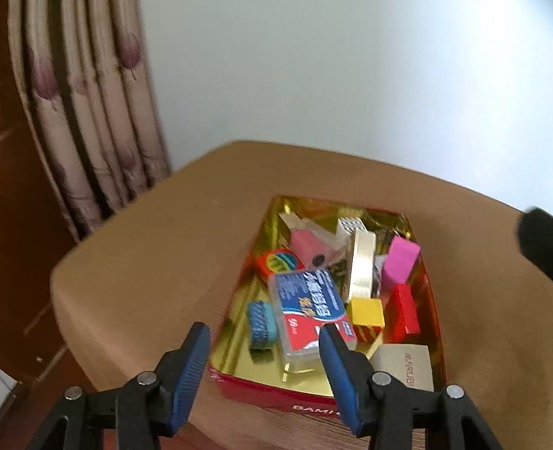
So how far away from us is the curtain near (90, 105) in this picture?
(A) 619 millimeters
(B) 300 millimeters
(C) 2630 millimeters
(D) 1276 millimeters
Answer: A
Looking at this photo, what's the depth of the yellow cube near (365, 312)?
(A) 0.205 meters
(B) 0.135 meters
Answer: A
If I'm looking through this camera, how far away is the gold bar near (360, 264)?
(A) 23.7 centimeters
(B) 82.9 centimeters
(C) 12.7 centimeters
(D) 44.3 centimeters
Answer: A
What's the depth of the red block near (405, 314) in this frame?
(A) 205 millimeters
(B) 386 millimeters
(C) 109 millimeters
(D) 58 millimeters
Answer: A
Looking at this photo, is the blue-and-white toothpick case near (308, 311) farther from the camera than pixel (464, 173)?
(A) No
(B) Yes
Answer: A
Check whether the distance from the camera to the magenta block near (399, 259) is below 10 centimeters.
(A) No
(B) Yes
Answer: A
